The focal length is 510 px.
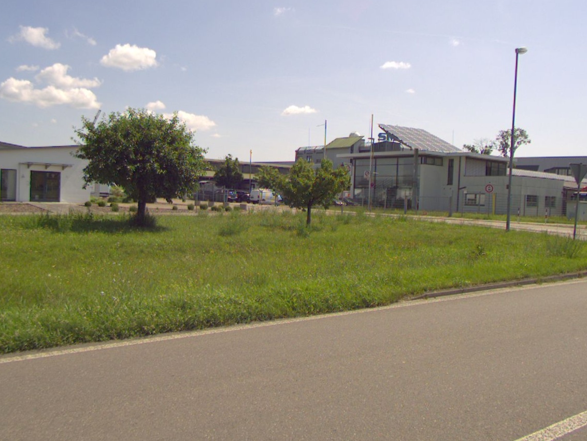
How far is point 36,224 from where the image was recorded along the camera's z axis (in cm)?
1458

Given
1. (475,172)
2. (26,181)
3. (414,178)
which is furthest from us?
(475,172)

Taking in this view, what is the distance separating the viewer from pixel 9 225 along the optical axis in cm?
1398

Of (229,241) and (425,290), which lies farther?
(229,241)

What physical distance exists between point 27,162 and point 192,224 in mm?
24216

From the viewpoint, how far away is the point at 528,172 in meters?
60.0

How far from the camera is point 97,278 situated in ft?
32.3

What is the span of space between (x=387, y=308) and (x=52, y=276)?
231 inches

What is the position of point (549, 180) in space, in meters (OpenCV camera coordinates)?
(29.43, -4.55, 63.75)

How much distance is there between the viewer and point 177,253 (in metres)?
14.1

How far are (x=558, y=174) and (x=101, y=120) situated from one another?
6198 centimetres

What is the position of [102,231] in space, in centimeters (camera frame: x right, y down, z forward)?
(-581, 31, 1494)

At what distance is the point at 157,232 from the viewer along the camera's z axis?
1573 centimetres

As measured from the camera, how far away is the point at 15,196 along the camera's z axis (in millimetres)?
35762

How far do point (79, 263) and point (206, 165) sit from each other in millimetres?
8550

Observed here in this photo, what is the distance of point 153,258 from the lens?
43.5ft

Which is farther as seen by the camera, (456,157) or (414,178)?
(456,157)

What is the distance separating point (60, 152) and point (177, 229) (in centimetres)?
2625

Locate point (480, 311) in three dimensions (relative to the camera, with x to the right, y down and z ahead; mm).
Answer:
(2585, 1220, 7615)

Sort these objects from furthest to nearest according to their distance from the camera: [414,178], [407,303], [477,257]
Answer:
[414,178], [477,257], [407,303]

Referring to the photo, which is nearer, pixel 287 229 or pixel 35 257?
pixel 35 257

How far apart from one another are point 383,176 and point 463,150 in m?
12.0

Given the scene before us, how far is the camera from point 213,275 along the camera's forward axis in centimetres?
1092
